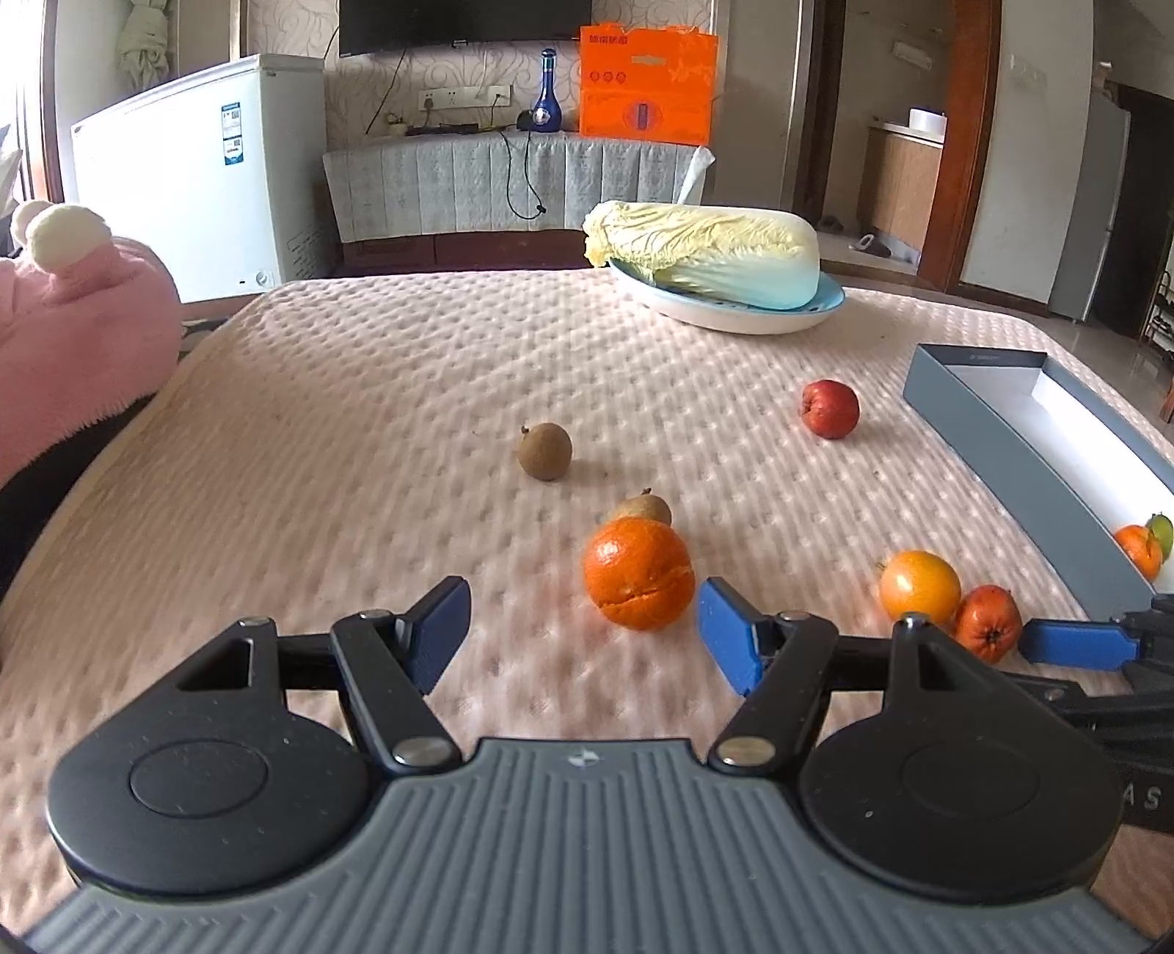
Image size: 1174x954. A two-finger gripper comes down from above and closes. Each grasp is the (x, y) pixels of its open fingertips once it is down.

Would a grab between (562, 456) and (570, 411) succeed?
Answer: No

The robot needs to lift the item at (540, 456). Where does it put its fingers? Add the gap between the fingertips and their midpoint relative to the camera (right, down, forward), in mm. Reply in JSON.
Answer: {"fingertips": [[505, 492], [577, 434]], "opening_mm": 56, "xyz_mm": [-20, 0, 258]}

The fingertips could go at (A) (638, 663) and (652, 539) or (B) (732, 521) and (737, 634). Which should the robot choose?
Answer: A

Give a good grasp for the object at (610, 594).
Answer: [[533, 561], [738, 635]]

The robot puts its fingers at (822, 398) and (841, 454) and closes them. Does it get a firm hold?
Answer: Yes

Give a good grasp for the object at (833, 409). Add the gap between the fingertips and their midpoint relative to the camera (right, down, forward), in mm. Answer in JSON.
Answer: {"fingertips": [[765, 412], [885, 432]], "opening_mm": 77, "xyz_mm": [139, -22, 294]}

